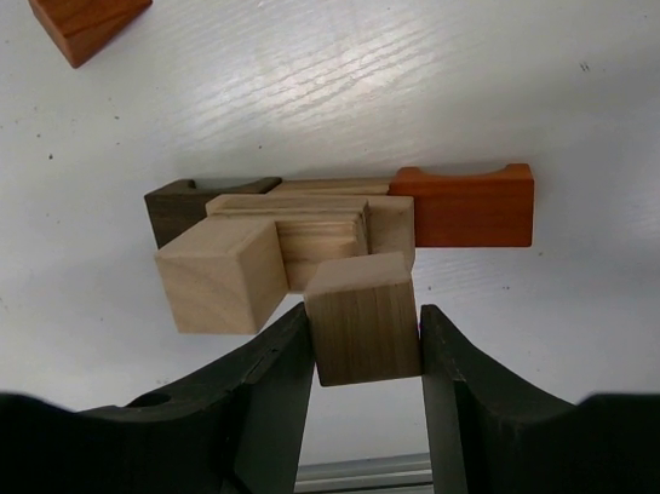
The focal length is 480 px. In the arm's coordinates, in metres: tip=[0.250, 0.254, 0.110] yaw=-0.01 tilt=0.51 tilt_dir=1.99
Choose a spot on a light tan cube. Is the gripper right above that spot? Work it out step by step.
Light tan cube: pixel (223, 276)
Spot straight below the gripper: (367, 315)
Gap right in the image ≈ -0.042 m
Gap up in the image ≈ 0.014 m
Image right, in the arm's axes = (cos(yaw), sin(yaw)) = (cos(-0.01), sin(-0.01)) = (1.000, -0.010)
Image up, in the arm's axes = (-sin(yaw), cos(yaw)) = (0.010, 1.000)
Move = gap right × image right + gap up × image up = -0.042 × (1.000, -0.010) + 0.014 × (0.010, 1.000) = (-0.042, 0.014) m
New position = tip + move = (0.250, 0.254) + (-0.042, 0.014) = (0.208, 0.268) m
Length of the move = √((-0.042)² + 0.014²) = 0.044 m
Lined up (within 0.02 m)? 0.044 ≥ 0.02, so no
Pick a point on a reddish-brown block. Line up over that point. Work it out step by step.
Reddish-brown block: pixel (463, 210)
Spot straight below the gripper: (367, 315)
Gap right in the image ≈ 0.023 m
Gap up in the image ≈ 0.014 m
Image right, in the arm's axes = (cos(yaw), sin(yaw)) = (cos(-0.01), sin(-0.01)) = (1.000, -0.010)
Image up, in the arm's axes = (-sin(yaw), cos(yaw)) = (0.010, 1.000)
Move = gap right × image right + gap up × image up = 0.023 × (1.000, -0.010) + 0.014 × (0.010, 1.000) = (0.023, 0.014) m
New position = tip + move = (0.250, 0.254) + (0.023, 0.014) = (0.273, 0.268) m
Length of the move = √(0.023² + 0.014²) = 0.027 m
Lined up before the move (within 0.02 m)? 0.027 ≥ 0.02, so no
